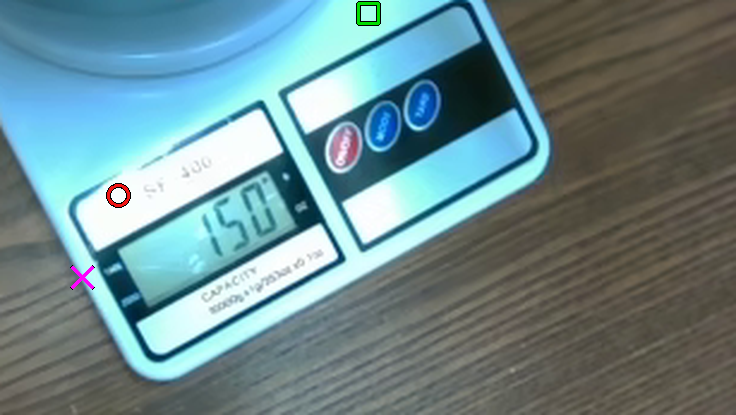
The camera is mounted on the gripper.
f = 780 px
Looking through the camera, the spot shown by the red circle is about 225 mm away.
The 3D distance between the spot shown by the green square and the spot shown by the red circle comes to 95 mm.
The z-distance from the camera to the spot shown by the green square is 251 mm.
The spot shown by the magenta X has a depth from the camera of 220 mm.
